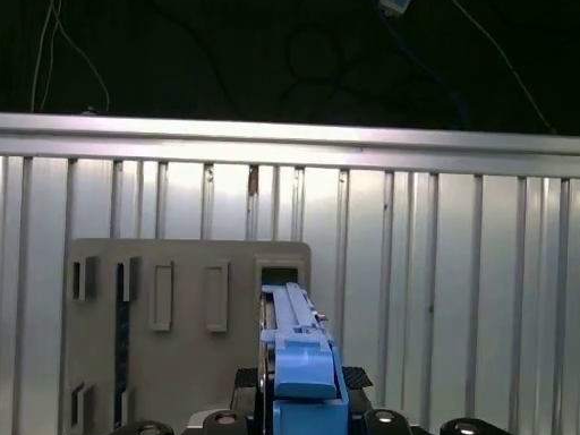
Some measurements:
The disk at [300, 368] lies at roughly 126 mm from the camera.
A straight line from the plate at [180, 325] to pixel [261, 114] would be 916 mm long.
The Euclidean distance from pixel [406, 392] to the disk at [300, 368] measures 311 mm.
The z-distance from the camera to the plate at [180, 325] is 379 mm.
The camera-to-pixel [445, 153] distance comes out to 405 mm.
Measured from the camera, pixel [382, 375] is 398 mm away.
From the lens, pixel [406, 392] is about 399 mm away.
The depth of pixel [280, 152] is 396 mm.
